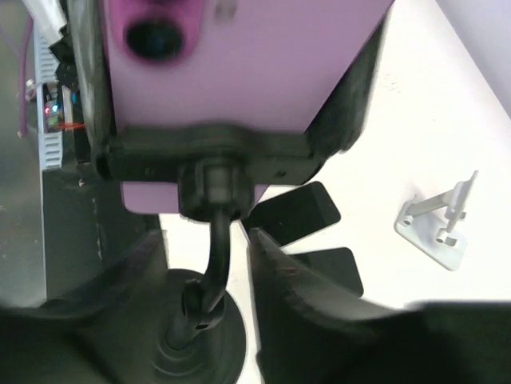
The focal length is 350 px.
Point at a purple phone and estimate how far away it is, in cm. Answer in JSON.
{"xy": [242, 62], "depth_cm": 9.4}
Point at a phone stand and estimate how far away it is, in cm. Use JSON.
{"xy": [430, 234], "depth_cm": 52.2}
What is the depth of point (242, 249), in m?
0.47
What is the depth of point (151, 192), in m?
0.15
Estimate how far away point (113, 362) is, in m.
0.06
